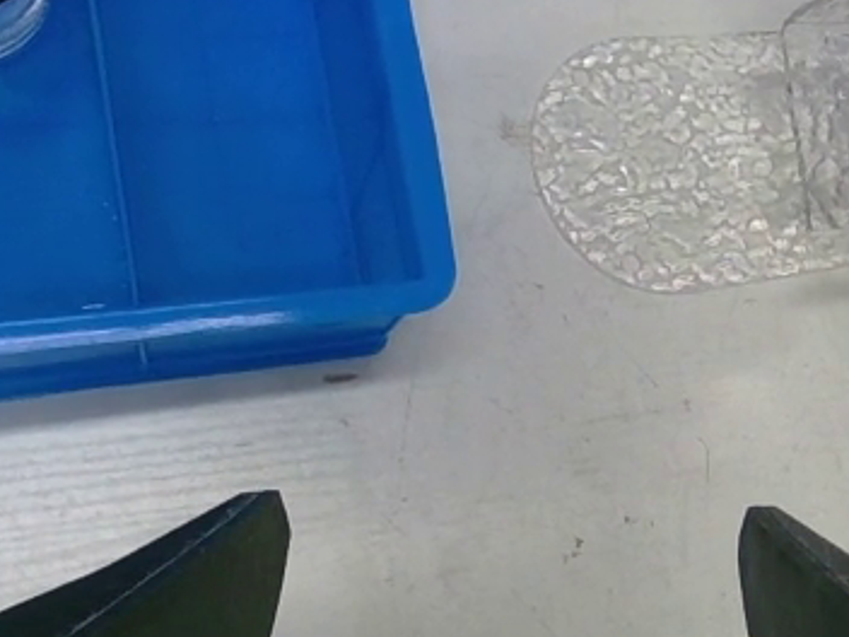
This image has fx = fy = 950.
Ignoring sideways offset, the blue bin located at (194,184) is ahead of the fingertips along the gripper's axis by 0.200 m.
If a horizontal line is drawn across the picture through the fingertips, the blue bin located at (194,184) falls above it.
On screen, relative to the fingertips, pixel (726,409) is higher.
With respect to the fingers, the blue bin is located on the left.
